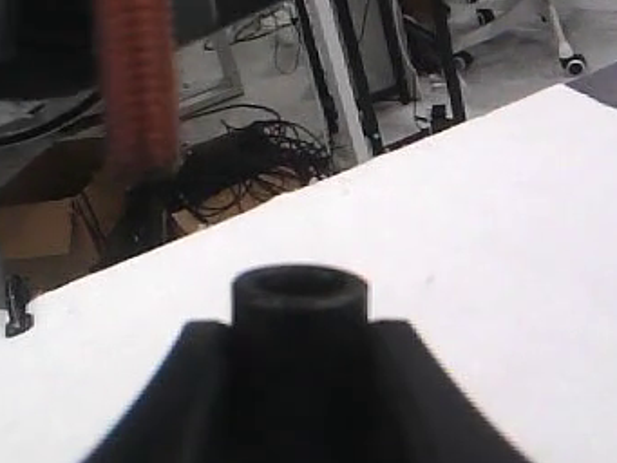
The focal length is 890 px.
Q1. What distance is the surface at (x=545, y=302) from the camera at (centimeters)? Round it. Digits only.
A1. 56

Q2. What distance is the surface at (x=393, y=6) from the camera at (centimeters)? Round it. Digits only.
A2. 235

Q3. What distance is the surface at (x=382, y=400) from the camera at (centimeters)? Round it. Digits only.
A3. 10

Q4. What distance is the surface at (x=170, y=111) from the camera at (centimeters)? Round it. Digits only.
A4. 10

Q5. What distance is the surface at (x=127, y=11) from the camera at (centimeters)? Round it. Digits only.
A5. 10

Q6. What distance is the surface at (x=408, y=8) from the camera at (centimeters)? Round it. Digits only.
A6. 247

